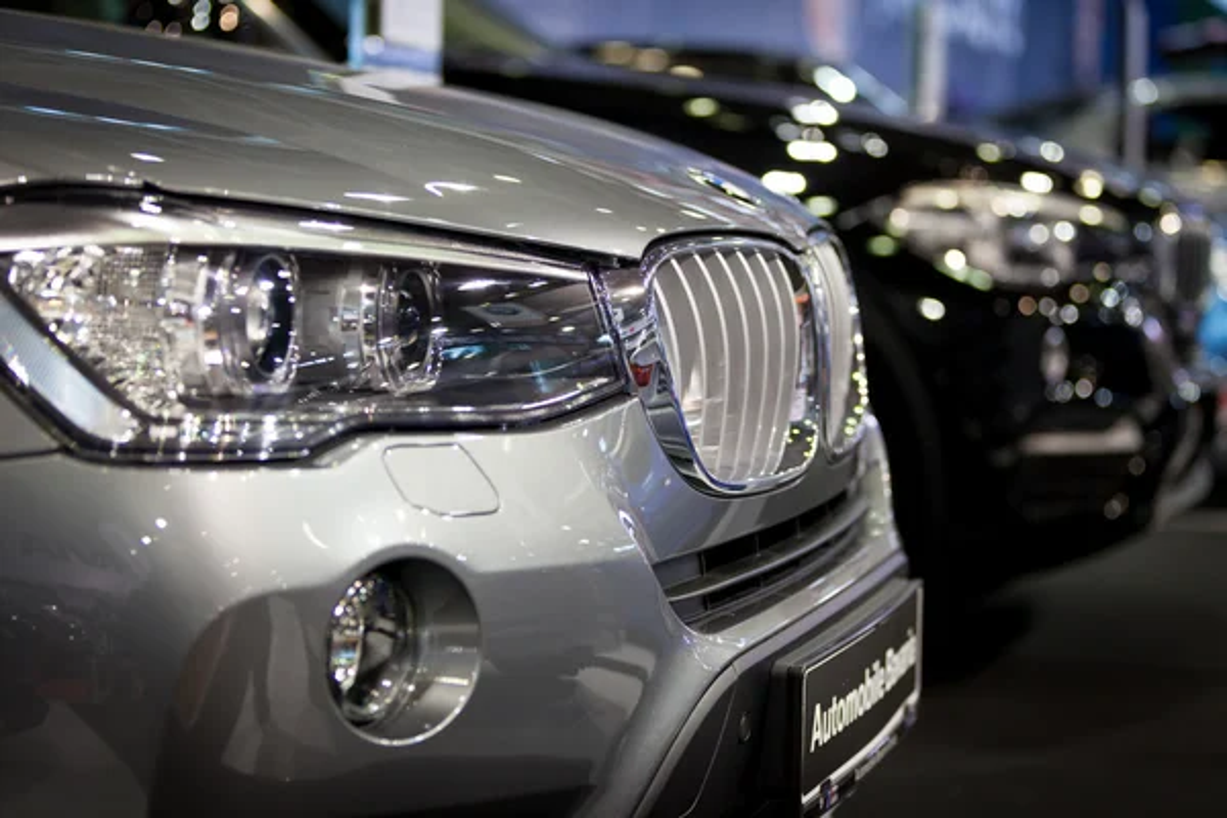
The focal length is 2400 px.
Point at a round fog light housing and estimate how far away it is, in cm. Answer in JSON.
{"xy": [373, 651], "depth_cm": 165.7}
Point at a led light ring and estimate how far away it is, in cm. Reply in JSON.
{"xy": [250, 324], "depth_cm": 165.8}
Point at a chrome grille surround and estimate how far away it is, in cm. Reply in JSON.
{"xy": [741, 356], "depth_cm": 197.5}
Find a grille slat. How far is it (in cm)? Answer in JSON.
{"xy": [735, 356], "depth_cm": 196.6}
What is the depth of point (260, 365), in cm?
166.3
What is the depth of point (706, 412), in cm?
191.6
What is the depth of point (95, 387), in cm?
159.4
